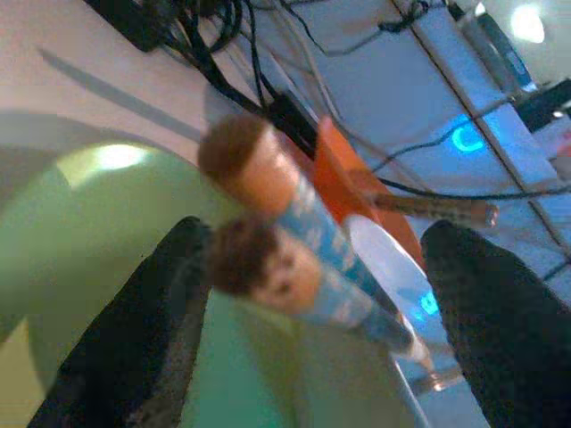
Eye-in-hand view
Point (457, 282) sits eight centimetres from the camera.
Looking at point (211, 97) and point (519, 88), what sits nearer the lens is point (211, 97).
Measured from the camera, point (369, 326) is eight centimetres away.
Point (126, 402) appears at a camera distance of five centimetres.
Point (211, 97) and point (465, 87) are thirty-one centimetres apart.
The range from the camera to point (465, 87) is forty-three centimetres.
